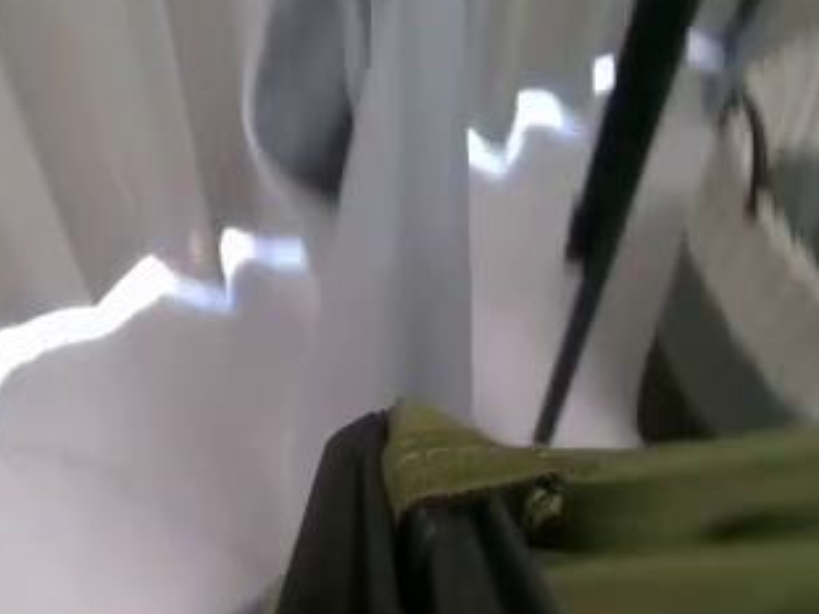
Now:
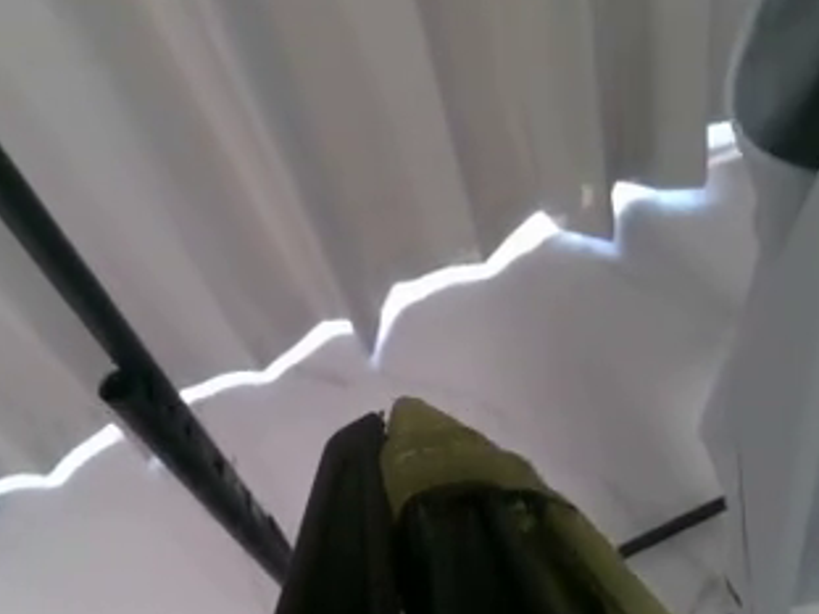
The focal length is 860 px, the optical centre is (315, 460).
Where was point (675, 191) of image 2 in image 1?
[280, 239]
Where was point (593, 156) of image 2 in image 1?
[196, 200]
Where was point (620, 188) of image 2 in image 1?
[227, 236]
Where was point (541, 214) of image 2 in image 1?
[151, 258]
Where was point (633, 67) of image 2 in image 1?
[232, 121]
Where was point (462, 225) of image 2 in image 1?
[66, 267]
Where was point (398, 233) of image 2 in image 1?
out of view
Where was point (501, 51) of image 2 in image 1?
[95, 91]
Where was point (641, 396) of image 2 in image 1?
[259, 449]
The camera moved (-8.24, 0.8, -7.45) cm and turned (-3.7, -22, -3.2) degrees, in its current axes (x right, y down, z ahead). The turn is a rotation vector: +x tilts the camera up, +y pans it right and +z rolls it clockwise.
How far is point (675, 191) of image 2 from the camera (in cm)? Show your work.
Match in image 1: (280, 239)
Lens distortion: small
With the camera's turn undone = (280, 239) rotated by (3.7, 22, 3.2) degrees = (641, 170)
Disparity in x = 641 - 675 = -34 px
Pixels from centre = 641 - 315 = 326 px
Depth = (focal length * move right - pixels from centre * move ahead) / disparity = (860 * (-8.24) - 326 * (-7.45)) / (-34) = (-7086.4 - (-2428.7)) / (-34) = -4657.7 / (-34) = 137.0 cm
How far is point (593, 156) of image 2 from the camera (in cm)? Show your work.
Match in image 1: (196, 200)
Lens distortion: small
With the camera's turn undone = (196, 200) rotated by (3.7, 22, 3.2) degrees = (550, 133)
Disparity in x = 550 - 593 = -43 px
Pixels from centre = 550 - 315 = 235 px
Depth = (focal length * move right - pixels from centre * move ahead) / disparity = (860 * (-8.24) - 235 * (-7.45)) / (-43) = (-7086.4 - (-1750.75)) / (-43) = -5335.65 / (-43) = 124.1 cm
